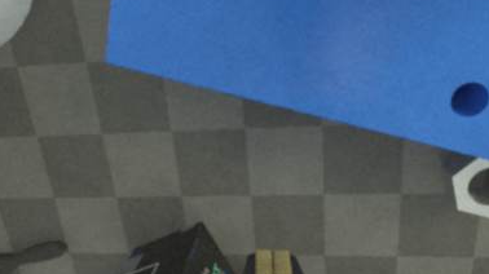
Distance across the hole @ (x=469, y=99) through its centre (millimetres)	11
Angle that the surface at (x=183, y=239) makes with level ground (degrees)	90
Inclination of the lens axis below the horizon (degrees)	67
